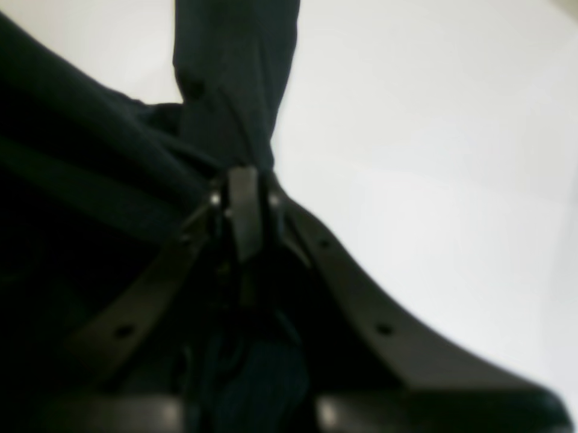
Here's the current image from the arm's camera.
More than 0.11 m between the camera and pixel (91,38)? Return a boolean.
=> true
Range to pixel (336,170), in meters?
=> 0.255 m from the camera.
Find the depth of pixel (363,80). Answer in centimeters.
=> Approximately 28.7 cm.
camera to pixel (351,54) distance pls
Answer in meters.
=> I'd estimate 0.291 m.
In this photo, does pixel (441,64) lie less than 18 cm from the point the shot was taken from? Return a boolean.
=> false
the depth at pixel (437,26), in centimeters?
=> Roughly 32.9 cm from the viewpoint.
